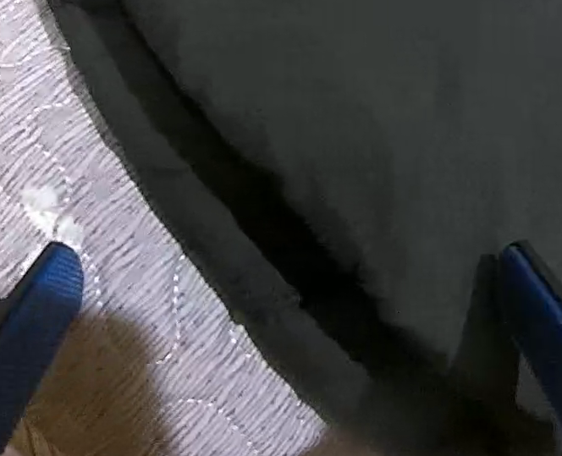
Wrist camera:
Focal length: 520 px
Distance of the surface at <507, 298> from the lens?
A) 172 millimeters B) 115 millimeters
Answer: B)
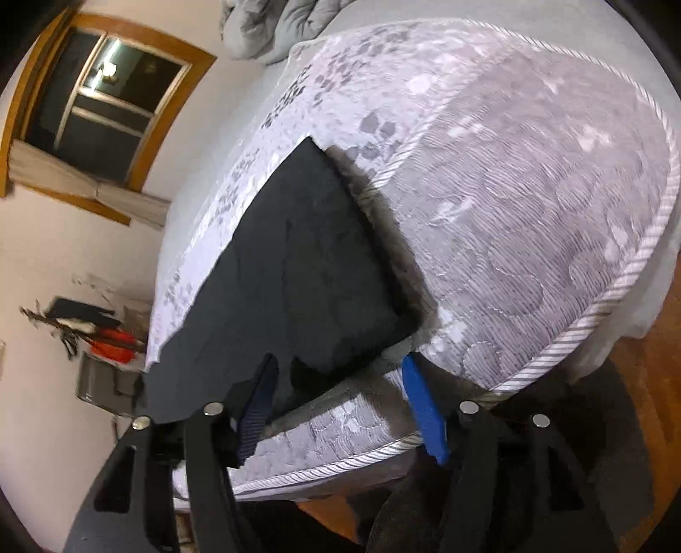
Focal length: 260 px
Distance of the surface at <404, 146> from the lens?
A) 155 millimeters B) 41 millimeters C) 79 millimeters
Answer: A)
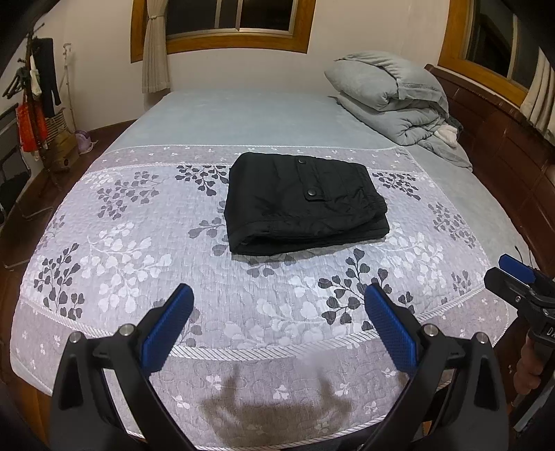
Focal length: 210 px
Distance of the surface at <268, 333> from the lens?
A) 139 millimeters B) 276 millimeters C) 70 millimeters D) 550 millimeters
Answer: B)
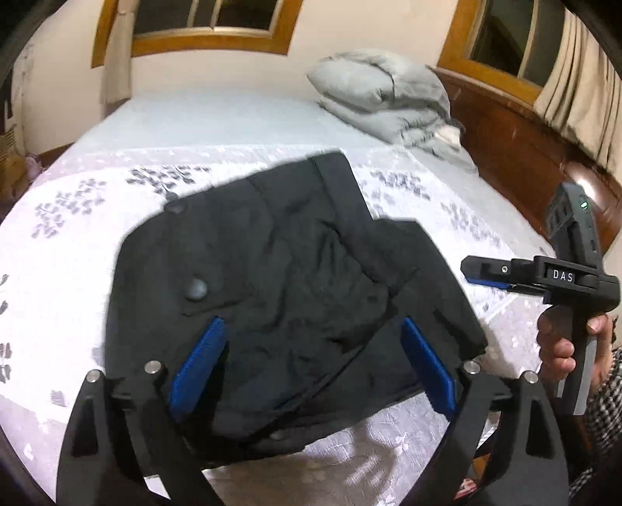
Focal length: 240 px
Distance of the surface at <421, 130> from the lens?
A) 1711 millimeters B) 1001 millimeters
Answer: B)
